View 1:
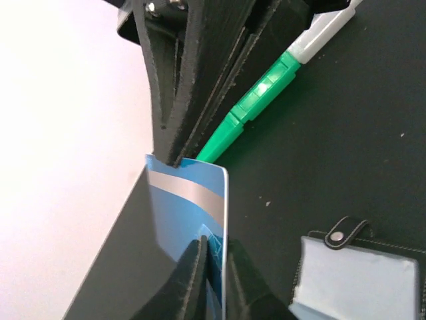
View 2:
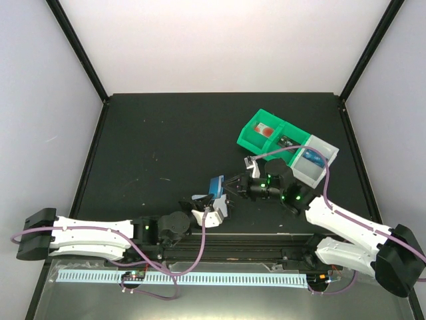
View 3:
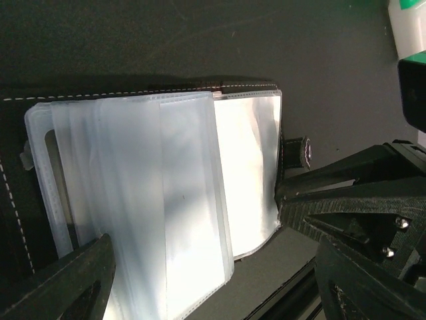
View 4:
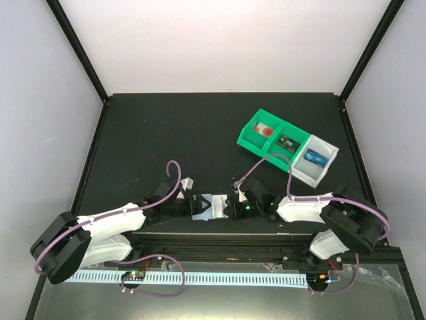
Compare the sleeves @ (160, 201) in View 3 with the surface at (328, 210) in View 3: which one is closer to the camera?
The sleeves @ (160, 201) in View 3.
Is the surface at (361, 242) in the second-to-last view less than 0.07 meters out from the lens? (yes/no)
No.
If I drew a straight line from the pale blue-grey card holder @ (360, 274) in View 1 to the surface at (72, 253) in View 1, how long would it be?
About 0.645 meters.
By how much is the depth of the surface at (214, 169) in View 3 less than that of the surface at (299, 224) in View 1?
0.157 meters.
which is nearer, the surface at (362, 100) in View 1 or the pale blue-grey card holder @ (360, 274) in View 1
The pale blue-grey card holder @ (360, 274) in View 1.
